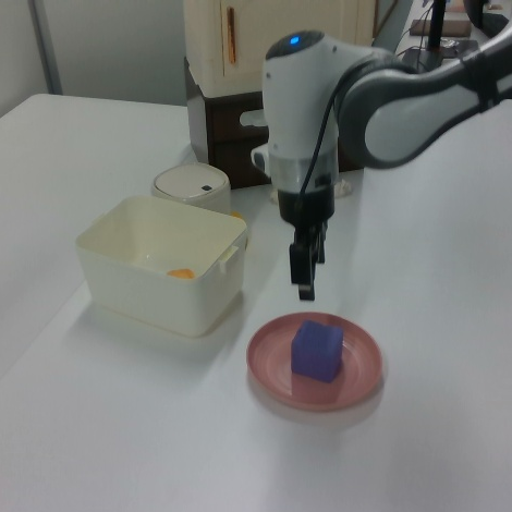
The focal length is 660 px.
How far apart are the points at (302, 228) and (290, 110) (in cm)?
16.7
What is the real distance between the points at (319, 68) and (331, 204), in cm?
18.7
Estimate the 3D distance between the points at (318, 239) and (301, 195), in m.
0.066
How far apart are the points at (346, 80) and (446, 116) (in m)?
0.123
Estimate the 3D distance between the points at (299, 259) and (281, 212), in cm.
6.9
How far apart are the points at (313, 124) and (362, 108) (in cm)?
9.3
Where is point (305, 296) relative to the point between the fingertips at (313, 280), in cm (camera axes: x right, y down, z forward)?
-1.8, 2.1, -4.8
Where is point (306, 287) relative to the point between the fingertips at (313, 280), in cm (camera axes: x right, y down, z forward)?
-1.9, 0.7, -6.1
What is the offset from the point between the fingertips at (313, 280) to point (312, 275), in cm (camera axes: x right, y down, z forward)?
-1.3, -0.9, -7.2
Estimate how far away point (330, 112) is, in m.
0.794
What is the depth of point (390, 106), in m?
0.690
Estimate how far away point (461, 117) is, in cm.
70.8
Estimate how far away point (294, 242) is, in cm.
90.6
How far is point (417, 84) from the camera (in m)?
0.691
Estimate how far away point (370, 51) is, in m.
0.786
